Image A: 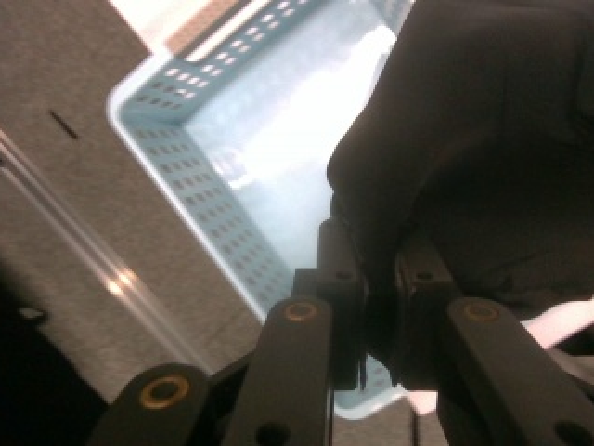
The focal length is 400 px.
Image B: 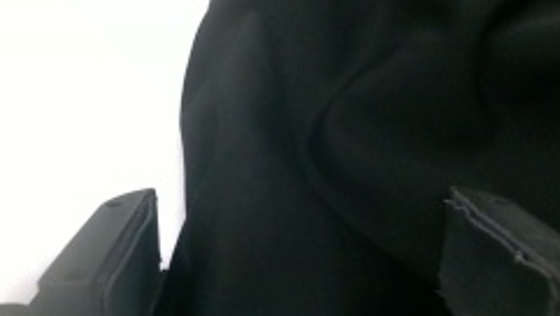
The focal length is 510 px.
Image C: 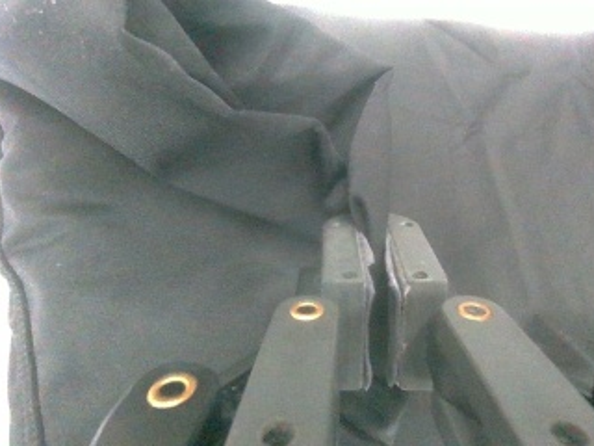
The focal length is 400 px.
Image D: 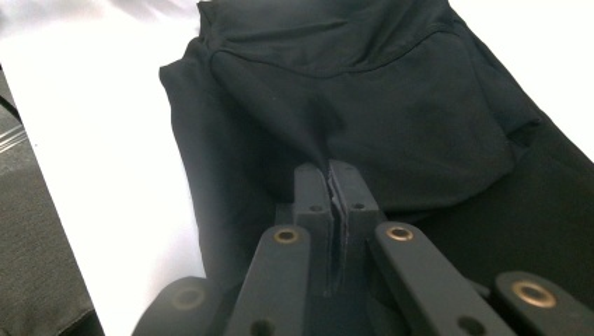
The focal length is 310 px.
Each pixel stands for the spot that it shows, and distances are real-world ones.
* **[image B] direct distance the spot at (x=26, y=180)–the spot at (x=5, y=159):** 11 millimeters
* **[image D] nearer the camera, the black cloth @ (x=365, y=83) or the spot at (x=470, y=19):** the black cloth @ (x=365, y=83)
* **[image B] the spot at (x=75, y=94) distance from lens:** 157 millimeters
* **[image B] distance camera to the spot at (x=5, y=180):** 144 millimeters
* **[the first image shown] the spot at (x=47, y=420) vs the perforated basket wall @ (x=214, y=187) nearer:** the perforated basket wall @ (x=214, y=187)
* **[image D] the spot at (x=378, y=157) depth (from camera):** 173 millimeters
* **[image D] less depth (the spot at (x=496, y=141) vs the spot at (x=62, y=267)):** the spot at (x=496, y=141)
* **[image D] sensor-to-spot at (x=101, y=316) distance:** 136 millimeters
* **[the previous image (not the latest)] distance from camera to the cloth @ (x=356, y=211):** 118 millimeters
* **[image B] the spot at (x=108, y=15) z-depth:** 172 millimeters
